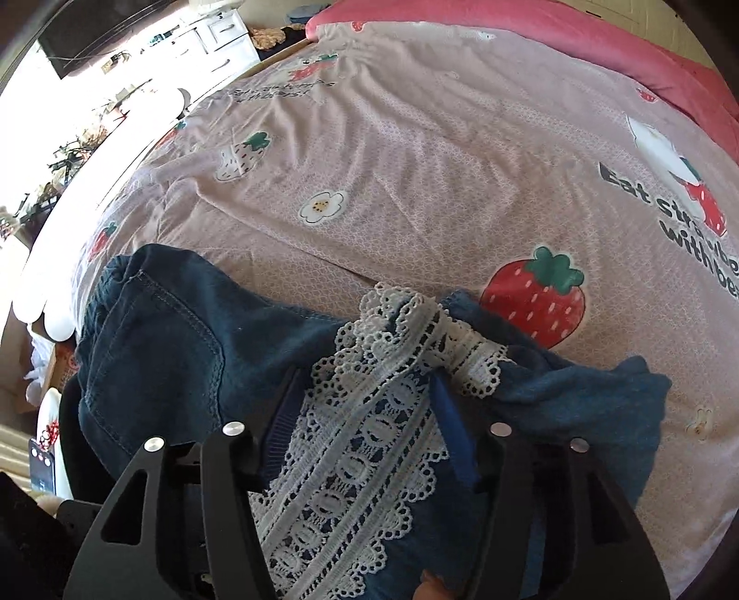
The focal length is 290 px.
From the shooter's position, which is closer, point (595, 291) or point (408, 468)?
point (408, 468)

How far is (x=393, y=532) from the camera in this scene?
85mm

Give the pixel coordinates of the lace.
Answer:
[369, 438]

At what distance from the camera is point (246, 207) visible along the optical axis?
0.22 metres

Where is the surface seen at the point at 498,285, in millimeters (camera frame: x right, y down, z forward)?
(70, -10, 139)

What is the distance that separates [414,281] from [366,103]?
217 mm

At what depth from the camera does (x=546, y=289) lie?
13.0cm

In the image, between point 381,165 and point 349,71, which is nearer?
point 381,165

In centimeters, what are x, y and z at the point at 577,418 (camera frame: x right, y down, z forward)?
(8.4, 4.6, 8.3)

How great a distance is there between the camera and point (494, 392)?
0.10 meters

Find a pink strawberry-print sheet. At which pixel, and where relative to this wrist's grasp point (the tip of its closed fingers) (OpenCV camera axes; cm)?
(415,161), offset (3.5, -14.2, 6.1)

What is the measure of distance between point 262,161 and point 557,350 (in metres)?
0.28

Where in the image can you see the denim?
[161,350]

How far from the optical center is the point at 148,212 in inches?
10.54

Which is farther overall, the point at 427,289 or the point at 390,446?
the point at 427,289

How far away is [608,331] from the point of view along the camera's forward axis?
0.11 meters

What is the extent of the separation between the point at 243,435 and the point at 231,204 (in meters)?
0.22

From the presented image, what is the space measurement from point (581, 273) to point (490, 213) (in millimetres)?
67

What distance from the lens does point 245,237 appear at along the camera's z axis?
198 millimetres

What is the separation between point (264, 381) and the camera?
0.372ft
